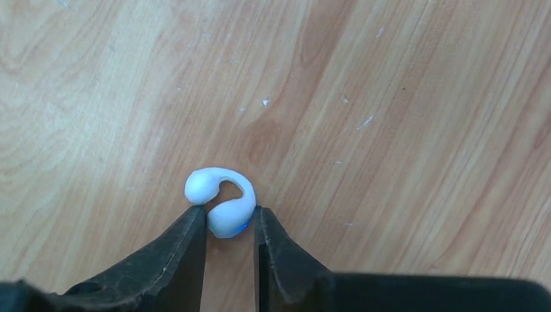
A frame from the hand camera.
Now determine: the spot at (x=15, y=11) or the spot at (x=477, y=202), which is farther from the camera?
The spot at (x=477, y=202).

Okay, the spot at (x=133, y=6) versus the spot at (x=146, y=281): which one's closer to the camera?
The spot at (x=146, y=281).

I'd like the distance from the camera to the spot at (x=108, y=279). Round it. Don't use digits.
Eight centimetres.

Estimate how far from the lens the spot at (x=399, y=221) is. Round it. Don't use digits.
Sixteen centimetres.

Along the viewing direction, how far away is the spot at (x=488, y=274)? Round it. Don't use digits.
Seventeen centimetres.

